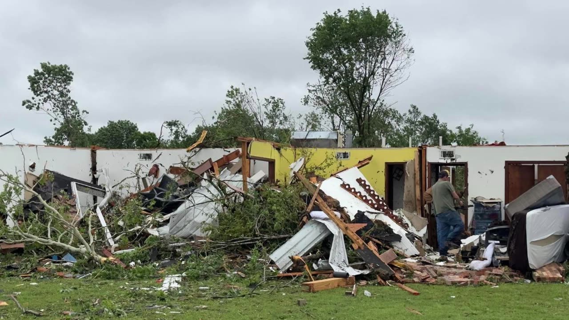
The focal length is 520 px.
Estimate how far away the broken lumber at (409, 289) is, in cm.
697.5
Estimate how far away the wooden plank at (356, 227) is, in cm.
864.1
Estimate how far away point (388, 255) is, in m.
8.070
